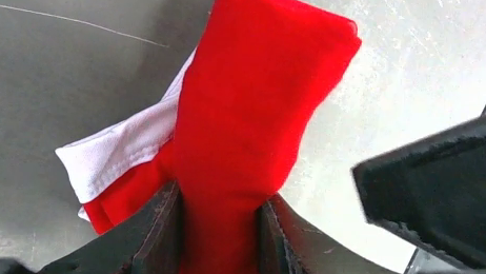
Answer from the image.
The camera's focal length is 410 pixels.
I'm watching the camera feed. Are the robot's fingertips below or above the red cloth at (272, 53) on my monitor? below
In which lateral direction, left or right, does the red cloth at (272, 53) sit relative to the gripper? right
